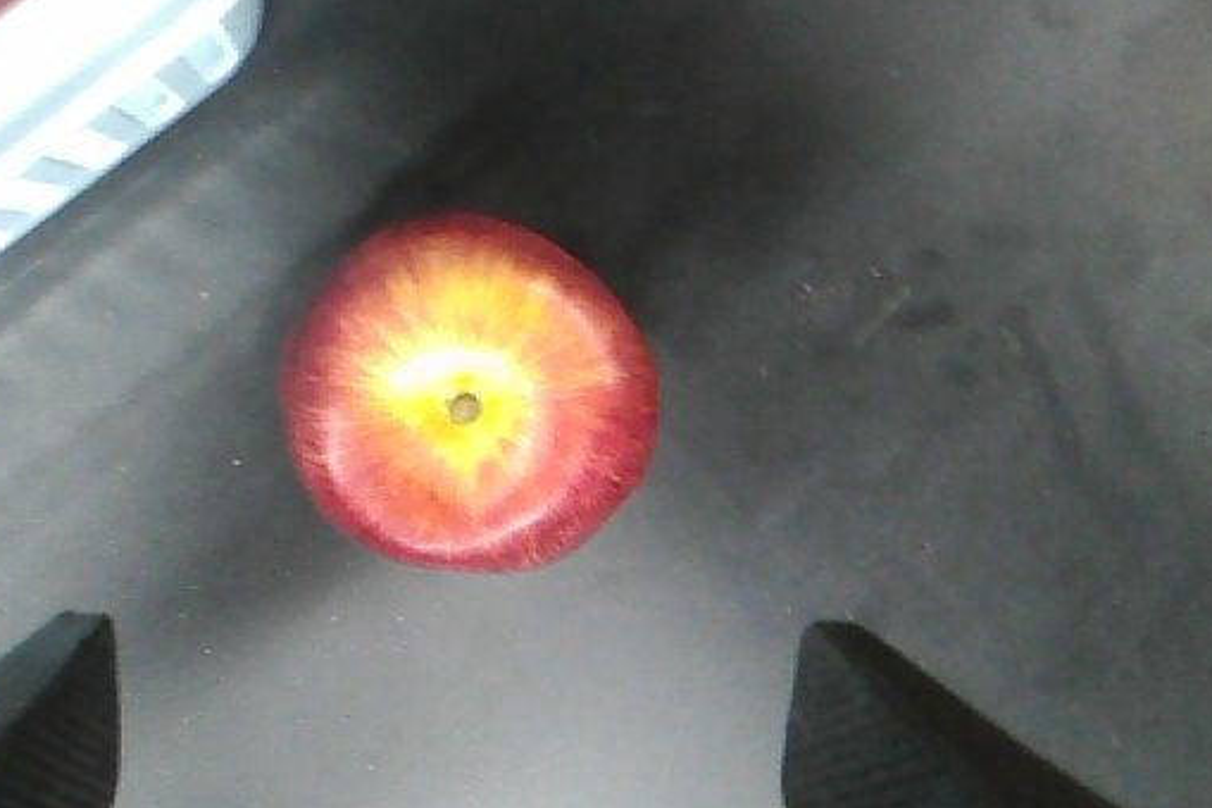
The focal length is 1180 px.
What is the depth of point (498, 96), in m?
0.30
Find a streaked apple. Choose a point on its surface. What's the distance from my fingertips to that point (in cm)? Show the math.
Where the fingertips would meet: at (470, 704), depth ≈ 12.0 cm
Streaked apple: at (472, 387), depth ≈ 23.3 cm
Ahead = object depth - fingertip depth = 23.3 - 12.0 = 11.3 cm
Right of the fingertips ≈ 0.1 cm
Down from the fingertips ≈ -3.4 cm
Straight-line distance = √(ahead² + right² + down²) = √(11.3² + 0.1² + (-3.4)²) = 11.8 cm
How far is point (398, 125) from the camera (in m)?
0.29
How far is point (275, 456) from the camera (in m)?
0.30
